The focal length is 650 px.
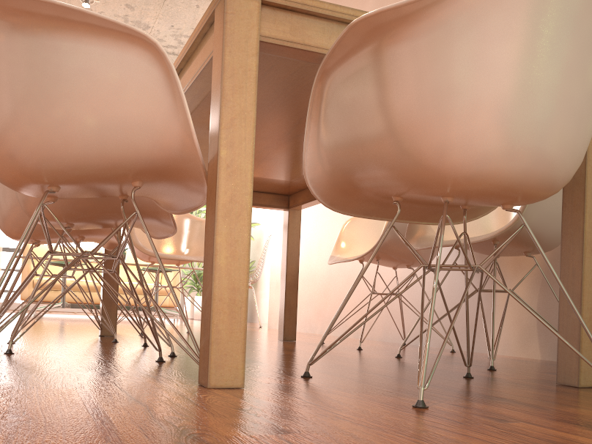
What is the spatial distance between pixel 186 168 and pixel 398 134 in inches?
17.8

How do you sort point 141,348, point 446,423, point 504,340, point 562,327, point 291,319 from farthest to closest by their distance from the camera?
point 291,319, point 504,340, point 141,348, point 562,327, point 446,423

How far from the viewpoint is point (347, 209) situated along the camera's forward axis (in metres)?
1.64

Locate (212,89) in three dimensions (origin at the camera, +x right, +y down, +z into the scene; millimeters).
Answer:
(-172, -272, 1371)

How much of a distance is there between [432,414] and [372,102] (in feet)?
2.10

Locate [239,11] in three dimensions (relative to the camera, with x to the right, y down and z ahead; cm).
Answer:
(-11, -42, 134)

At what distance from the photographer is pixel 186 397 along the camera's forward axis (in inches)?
43.1

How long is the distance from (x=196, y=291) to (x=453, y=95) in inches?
308

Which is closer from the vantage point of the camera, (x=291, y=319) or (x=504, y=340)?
(x=504, y=340)

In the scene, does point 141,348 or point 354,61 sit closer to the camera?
point 354,61

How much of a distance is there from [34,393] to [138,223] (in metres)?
1.18

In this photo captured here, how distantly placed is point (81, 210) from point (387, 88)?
1.12 meters

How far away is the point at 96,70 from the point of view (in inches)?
51.8

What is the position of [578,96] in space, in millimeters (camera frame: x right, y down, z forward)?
(541, -238, 1293)

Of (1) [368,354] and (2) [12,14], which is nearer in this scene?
(2) [12,14]

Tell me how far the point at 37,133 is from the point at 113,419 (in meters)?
0.70

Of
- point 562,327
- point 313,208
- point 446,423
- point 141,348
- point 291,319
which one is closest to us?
point 446,423

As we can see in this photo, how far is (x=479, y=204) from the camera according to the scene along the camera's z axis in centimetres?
145

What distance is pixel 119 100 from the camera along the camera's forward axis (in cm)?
134

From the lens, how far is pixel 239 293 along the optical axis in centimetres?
128

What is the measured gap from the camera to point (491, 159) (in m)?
1.25

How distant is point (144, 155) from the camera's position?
4.57ft

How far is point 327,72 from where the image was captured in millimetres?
1465
